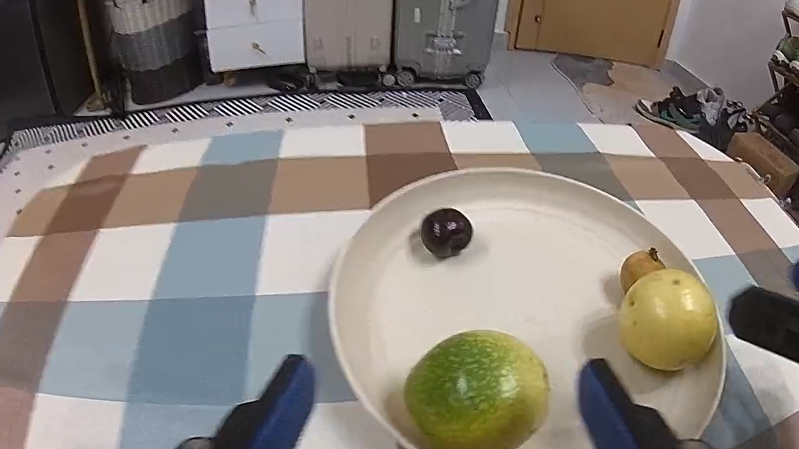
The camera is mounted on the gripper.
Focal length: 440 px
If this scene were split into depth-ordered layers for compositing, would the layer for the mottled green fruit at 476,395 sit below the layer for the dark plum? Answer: no
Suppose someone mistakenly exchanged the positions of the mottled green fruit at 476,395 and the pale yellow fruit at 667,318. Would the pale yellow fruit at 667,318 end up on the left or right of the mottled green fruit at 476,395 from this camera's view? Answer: left
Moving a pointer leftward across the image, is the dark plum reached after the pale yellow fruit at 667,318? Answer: yes
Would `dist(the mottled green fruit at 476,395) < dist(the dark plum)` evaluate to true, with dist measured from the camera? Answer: yes
